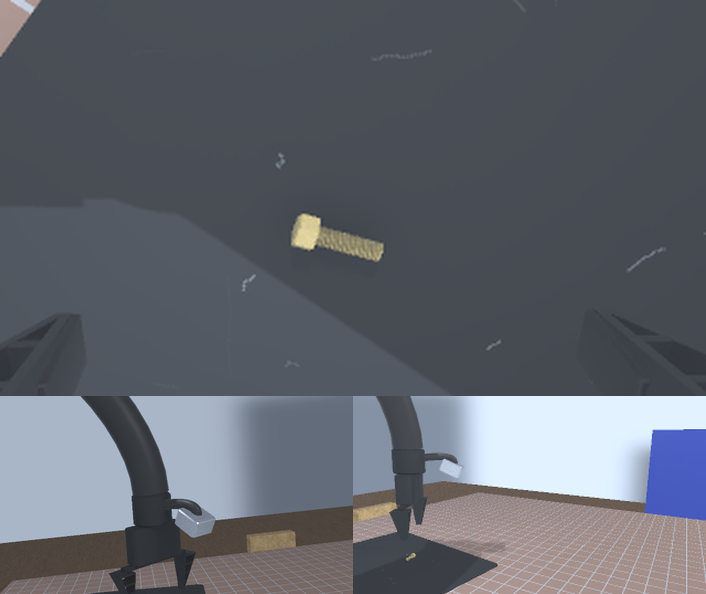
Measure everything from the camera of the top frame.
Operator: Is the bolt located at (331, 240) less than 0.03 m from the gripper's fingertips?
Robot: No.
